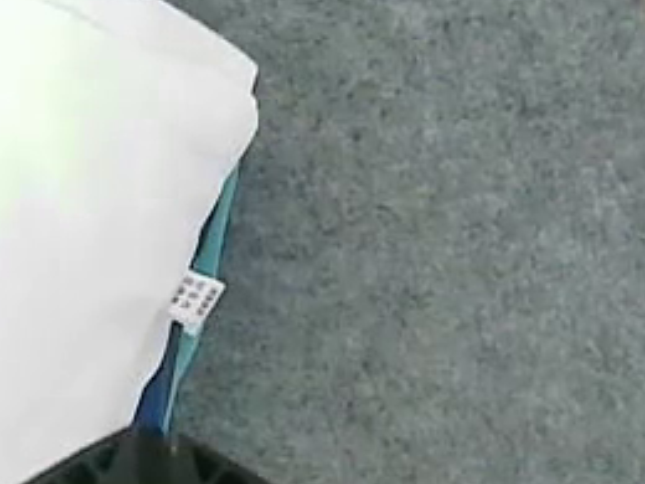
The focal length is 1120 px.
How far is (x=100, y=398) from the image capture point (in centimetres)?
26.0

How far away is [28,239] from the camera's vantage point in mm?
269

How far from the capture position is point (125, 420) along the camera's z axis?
0.850 ft

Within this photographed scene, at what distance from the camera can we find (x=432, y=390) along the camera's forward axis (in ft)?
1.293

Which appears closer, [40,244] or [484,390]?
[40,244]

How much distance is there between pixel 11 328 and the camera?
0.856ft

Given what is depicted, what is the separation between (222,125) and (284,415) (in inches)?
4.81

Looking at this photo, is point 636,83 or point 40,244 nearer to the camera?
point 40,244

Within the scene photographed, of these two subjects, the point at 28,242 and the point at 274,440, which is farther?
the point at 274,440

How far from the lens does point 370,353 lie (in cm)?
38.9

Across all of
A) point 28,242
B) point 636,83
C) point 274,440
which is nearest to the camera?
point 28,242

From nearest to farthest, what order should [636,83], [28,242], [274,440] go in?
1. [28,242]
2. [274,440]
3. [636,83]

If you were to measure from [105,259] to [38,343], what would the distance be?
2.6 cm

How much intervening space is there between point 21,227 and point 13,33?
2.08 inches

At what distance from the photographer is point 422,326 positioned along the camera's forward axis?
40.1 cm

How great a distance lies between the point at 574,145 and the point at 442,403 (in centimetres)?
12.7

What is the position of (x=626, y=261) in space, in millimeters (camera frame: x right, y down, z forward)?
(118, 8, 447)

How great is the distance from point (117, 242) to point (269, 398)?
0.115 m

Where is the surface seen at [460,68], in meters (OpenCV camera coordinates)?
(0.053, -0.068, 0.444)

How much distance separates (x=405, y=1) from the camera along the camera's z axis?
0.444 metres

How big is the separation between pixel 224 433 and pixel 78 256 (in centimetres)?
11.1

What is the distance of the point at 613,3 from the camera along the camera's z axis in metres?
0.489

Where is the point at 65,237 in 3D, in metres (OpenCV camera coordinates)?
(-0.063, -0.001, 0.270)
